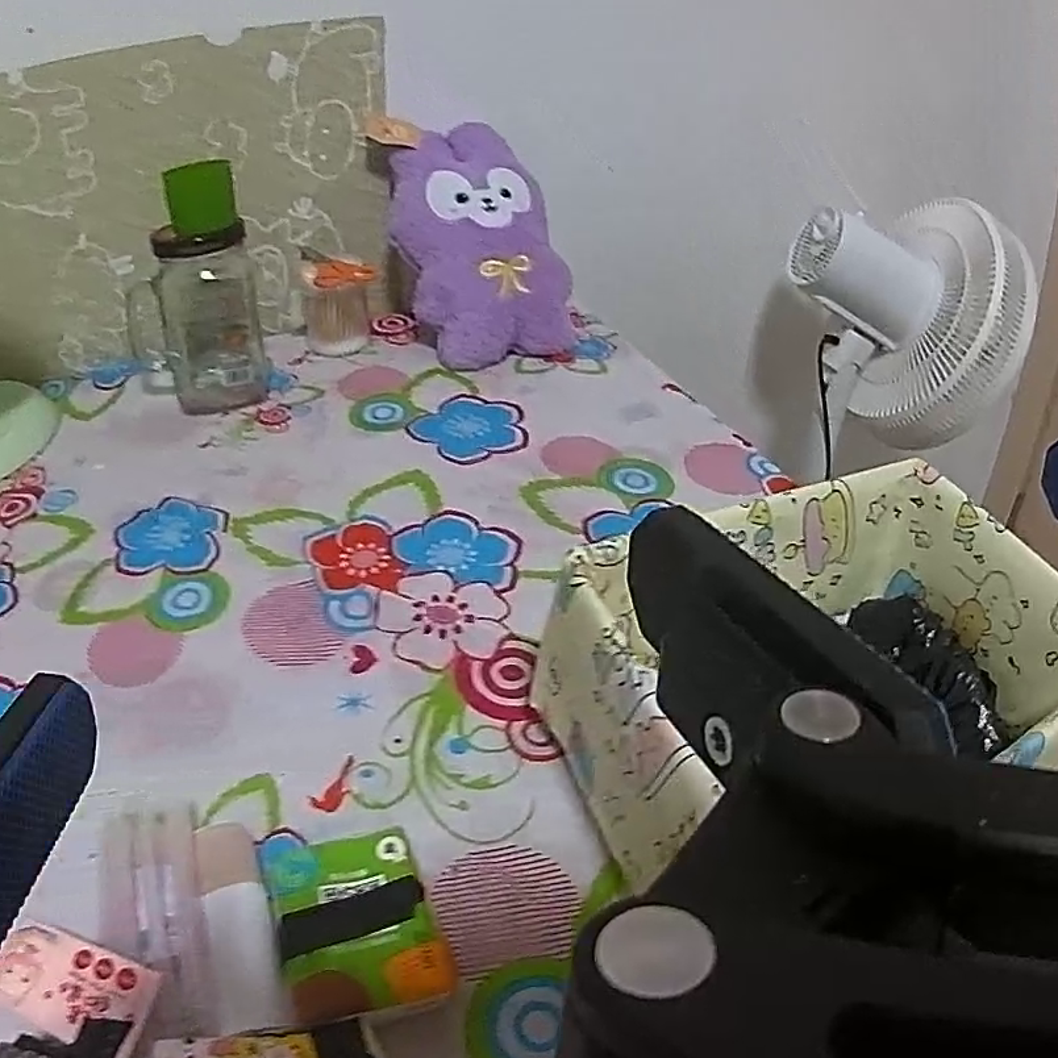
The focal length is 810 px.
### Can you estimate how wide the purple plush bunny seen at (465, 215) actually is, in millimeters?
116

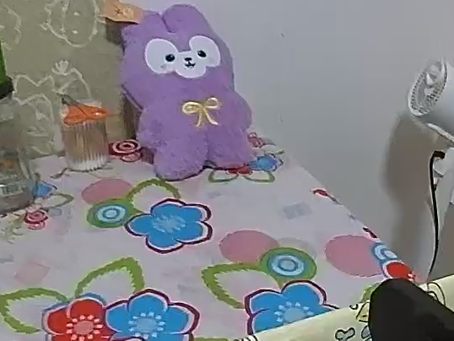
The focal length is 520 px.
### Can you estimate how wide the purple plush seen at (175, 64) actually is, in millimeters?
117

